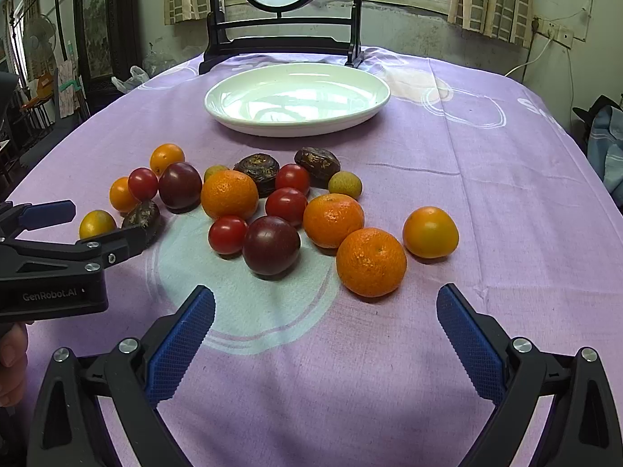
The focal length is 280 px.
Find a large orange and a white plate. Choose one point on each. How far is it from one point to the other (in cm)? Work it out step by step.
Large orange: at (331, 216), depth: about 18.5 cm
White plate: at (288, 98), depth: about 38.3 cm
Offset in the image plane: about 17.7 cm
Depth offset = 38.3 - 18.5 = 19.8 cm
Distance = sqrt(offset in the image plane^2 + depth offset^2) = sqrt(17.7^2 + 19.8^2) = 26.6 cm
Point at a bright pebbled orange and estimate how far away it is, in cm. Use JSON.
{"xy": [228, 192], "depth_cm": 19.4}
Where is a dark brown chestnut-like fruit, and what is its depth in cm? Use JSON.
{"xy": [261, 168], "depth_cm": 23.6}
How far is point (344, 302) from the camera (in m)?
0.170
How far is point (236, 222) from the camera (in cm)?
18.7
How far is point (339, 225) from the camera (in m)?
0.183
